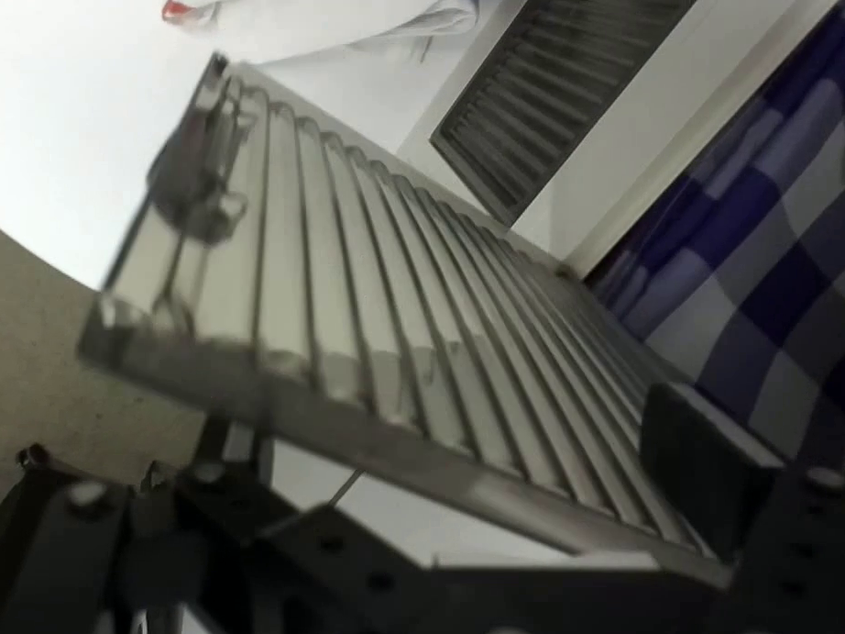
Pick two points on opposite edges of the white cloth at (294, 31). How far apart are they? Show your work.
Actual size ~ 20.7 cm
Endpoints: (192, 31), (465, 31)
Size in the image = 465 - 192 = 273 px
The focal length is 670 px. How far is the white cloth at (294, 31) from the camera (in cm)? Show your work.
Distance from the camera = focal length * actual size / size in the image = 670 * 20.7 / 273 = 50.8 cm
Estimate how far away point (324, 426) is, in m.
0.124
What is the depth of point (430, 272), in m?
0.208
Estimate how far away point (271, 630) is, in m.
0.097
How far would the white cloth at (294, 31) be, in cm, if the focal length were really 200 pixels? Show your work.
Distance from the camera = focal length * actual size / size in the image = 200 * 20.7 / 273 = 15.2 cm
